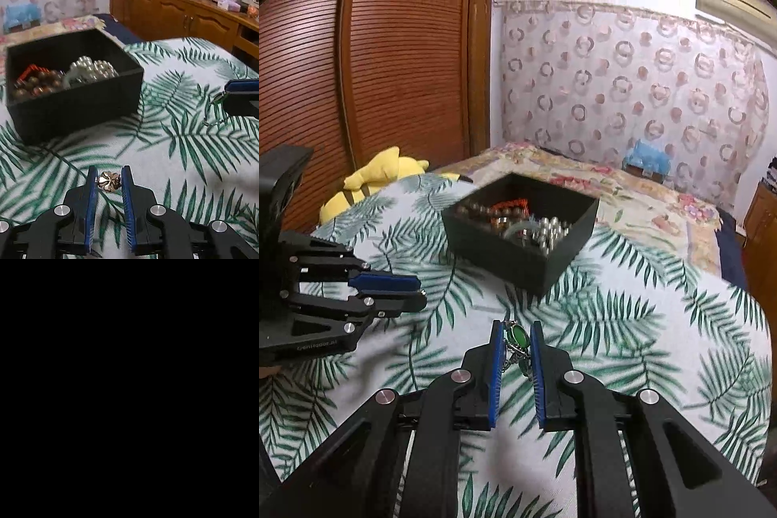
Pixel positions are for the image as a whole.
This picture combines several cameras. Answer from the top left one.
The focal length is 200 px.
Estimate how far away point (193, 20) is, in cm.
119.0
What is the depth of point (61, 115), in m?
0.18
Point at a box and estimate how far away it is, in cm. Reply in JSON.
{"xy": [74, 87], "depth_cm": 16.1}
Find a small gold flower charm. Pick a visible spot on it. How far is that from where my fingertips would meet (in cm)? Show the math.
Where the fingertips would meet: pixel (109, 174), depth ~ 13.1 cm
Small gold flower charm: pixel (108, 182), depth ~ 12.5 cm
Ahead = object depth - fingertip depth = 12.5 - 13.1 = -0.6 cm
Right of the fingertips ~ -0.1 cm
Down from the fingertips ~ 0.4 cm
Straight-line distance = sqrt(ahead**2 + right**2 + down**2) = sqrt((-0.6)**2 + (-0.1)**2 + 0.4**2) = 0.7 cm
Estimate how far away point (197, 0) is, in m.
1.17
